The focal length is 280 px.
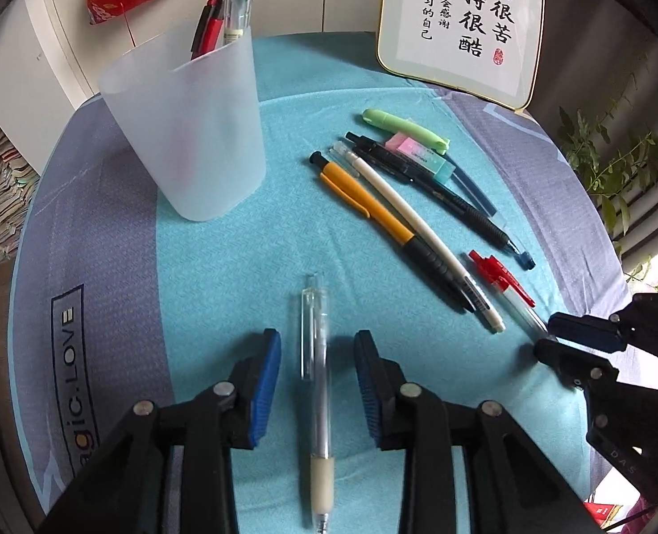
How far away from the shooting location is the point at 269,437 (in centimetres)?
10.7

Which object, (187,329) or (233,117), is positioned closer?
(233,117)

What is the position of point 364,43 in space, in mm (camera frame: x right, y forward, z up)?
(47, 257, 281)

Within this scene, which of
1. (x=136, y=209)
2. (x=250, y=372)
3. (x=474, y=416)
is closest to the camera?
(x=474, y=416)

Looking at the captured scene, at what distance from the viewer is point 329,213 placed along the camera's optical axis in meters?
0.15

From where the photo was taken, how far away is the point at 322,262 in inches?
5.65

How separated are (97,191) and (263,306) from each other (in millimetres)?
171

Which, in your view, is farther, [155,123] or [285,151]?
[285,151]

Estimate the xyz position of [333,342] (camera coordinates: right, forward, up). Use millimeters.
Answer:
(2, 128, -36)

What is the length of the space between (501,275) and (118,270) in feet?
0.76

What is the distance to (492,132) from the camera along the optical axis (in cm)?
20.4

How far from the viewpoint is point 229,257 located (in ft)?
0.46

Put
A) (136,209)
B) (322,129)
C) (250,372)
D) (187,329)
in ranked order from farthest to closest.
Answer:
(322,129), (136,209), (187,329), (250,372)

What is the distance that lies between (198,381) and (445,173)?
0.628 ft

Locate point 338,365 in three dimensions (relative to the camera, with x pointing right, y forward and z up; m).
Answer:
(0.005, 0.124, -0.047)

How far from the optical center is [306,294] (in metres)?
0.14

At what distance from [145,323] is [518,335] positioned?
216 millimetres

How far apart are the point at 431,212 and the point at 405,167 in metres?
0.03

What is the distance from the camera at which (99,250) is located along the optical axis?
0.14m

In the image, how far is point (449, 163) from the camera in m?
0.17

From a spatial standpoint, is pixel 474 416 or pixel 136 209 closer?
pixel 474 416

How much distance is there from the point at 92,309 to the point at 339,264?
6.14 inches

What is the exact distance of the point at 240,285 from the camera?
13.6cm
